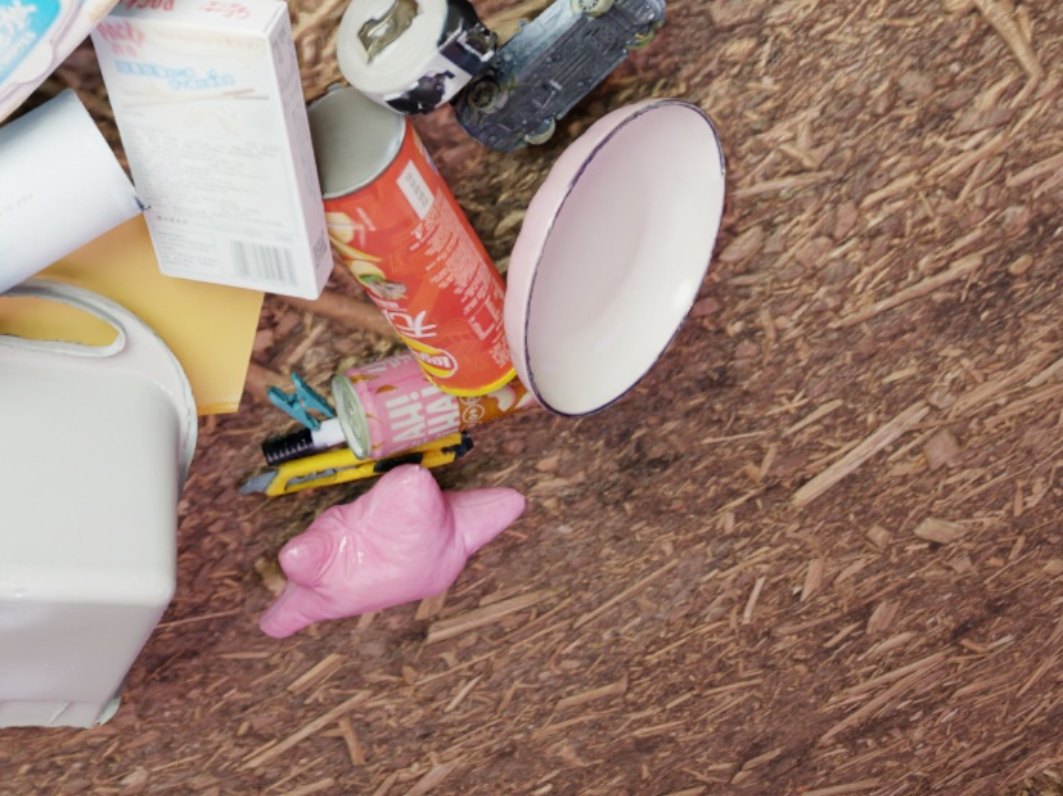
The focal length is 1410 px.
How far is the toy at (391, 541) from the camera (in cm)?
96.4
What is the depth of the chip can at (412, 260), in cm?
75.3
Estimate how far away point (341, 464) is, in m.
0.927
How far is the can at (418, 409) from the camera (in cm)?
87.1
